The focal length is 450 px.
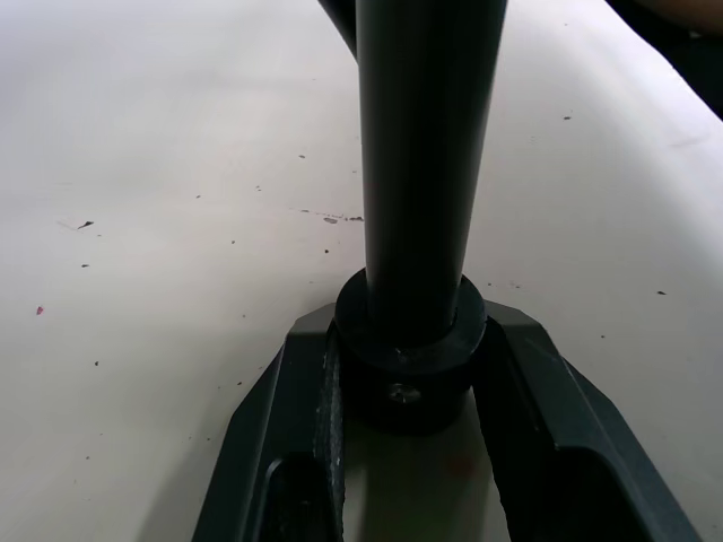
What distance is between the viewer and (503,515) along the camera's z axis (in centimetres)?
8.1

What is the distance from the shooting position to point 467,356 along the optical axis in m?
0.07

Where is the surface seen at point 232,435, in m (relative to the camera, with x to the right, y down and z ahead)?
(-0.018, 0.023, 0.063)

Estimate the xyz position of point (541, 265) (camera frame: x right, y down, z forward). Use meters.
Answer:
(0.050, -0.002, 0.125)

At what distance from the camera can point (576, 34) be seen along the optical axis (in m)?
0.27

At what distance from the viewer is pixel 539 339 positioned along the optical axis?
0.07m

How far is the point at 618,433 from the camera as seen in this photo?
0.200ft

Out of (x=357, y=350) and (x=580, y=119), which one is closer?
(x=357, y=350)

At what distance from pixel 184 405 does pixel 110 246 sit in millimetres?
60

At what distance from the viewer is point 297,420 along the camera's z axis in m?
0.06

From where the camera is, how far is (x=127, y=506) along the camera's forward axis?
0.270 ft

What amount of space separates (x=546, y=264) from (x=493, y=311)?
5.2 cm

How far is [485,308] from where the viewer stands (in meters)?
0.08

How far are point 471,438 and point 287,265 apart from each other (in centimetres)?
6.4

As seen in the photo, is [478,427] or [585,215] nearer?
[478,427]

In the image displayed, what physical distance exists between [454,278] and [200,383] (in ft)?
0.20

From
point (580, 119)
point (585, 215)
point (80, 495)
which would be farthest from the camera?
point (580, 119)

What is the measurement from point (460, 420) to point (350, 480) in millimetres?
25

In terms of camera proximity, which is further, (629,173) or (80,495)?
(629,173)

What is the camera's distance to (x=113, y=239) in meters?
0.13

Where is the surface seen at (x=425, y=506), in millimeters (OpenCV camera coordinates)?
(12, 43, 83)

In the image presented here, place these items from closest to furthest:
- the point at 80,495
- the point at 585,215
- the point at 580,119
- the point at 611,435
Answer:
the point at 611,435 → the point at 80,495 → the point at 585,215 → the point at 580,119

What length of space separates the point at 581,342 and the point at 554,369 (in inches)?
1.87
